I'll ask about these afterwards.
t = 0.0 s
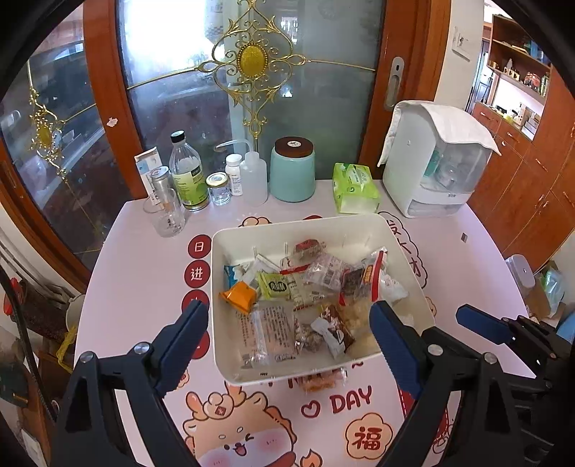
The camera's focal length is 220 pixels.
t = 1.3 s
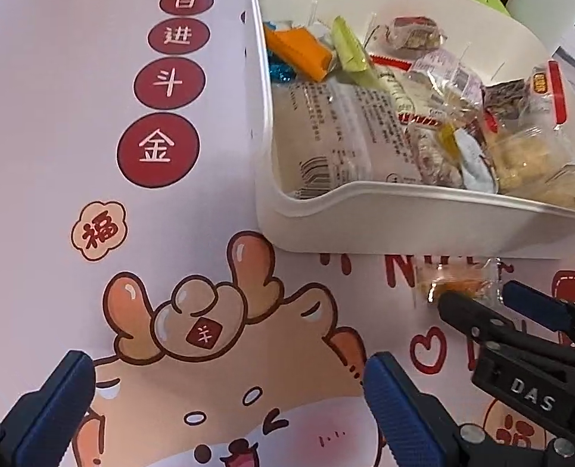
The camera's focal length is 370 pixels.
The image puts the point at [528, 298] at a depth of 0.203 meters.
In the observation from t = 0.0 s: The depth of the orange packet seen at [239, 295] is 0.318 meters.
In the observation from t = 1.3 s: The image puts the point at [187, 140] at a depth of 0.230 meters.
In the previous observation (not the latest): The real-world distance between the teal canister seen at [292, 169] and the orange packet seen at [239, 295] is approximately 0.281 meters.
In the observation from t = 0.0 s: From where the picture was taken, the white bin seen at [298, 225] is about 0.373 meters away.
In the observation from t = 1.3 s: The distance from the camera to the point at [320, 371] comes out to 0.186 meters.
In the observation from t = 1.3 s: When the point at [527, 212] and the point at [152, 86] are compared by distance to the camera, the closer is the point at [527, 212].
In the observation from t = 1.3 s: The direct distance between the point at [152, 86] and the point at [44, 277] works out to 0.159 meters.
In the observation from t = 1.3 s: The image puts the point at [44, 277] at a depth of 0.173 meters.
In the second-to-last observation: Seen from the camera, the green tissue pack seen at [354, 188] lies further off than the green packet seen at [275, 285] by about 0.114 meters.
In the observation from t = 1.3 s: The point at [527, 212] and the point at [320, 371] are 0.141 meters apart.
